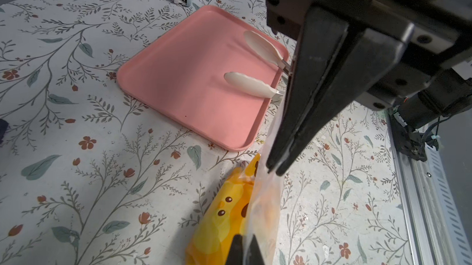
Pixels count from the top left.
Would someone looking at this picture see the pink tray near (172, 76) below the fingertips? No.
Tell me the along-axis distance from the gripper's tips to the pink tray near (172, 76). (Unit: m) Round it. 0.26 metres forward.
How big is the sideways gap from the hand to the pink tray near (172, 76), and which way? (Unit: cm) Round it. 11 centimetres to the left, more or less.
